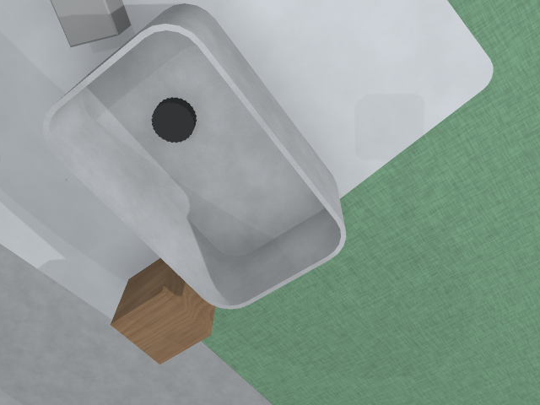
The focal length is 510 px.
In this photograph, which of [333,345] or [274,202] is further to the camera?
[333,345]

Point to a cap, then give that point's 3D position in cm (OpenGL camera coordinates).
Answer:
(174, 120), at (-7.4, 6.4, -39.5)

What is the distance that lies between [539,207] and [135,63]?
0.364 metres

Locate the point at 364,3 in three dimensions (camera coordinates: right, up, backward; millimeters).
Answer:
(67, 142, -363)

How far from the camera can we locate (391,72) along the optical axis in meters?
0.388

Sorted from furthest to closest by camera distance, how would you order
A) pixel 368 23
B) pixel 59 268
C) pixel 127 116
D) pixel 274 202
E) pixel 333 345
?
pixel 333 345
pixel 59 268
pixel 274 202
pixel 127 116
pixel 368 23

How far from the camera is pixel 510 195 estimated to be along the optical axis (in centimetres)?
44.3

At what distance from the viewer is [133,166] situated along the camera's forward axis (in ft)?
1.391

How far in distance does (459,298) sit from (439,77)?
0.231 m

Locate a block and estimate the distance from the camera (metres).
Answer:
[90, 19], 0.338 metres

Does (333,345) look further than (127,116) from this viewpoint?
Yes

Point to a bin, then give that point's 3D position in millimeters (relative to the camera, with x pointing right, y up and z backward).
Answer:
[208, 178], at (-52, 21, -434)

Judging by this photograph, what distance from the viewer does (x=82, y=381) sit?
5.954ft

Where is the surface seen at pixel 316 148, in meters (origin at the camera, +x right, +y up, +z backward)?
(0.039, 0.045, -0.421)

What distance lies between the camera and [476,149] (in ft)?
1.383

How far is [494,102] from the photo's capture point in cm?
40.0

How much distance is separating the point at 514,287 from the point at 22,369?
70.01 inches

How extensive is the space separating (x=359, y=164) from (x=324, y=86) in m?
0.075

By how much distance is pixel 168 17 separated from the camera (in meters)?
0.323

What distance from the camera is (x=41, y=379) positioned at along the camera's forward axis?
181.2cm
